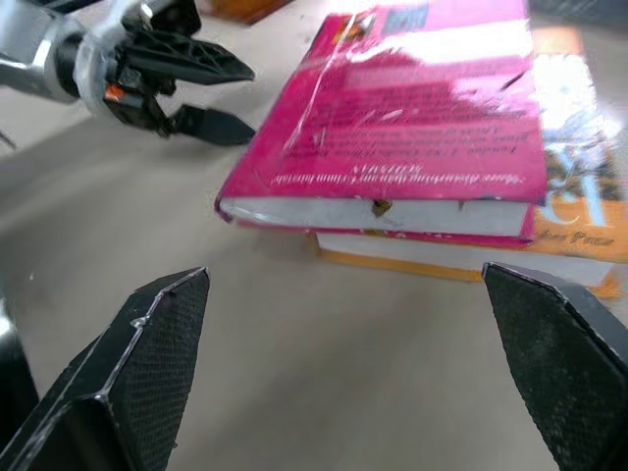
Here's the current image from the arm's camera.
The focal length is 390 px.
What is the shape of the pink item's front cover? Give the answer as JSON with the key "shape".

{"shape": "rectangle"}

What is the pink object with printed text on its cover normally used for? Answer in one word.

Reading

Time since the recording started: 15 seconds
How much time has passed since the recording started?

15 seconds have passed since the recording started.

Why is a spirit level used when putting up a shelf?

A spirit level is used to check that the shelf is perfectly horizontal.

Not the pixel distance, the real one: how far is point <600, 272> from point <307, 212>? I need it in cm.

13.7

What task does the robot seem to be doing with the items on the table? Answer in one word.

Stacking

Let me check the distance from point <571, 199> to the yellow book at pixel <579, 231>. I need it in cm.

1.7

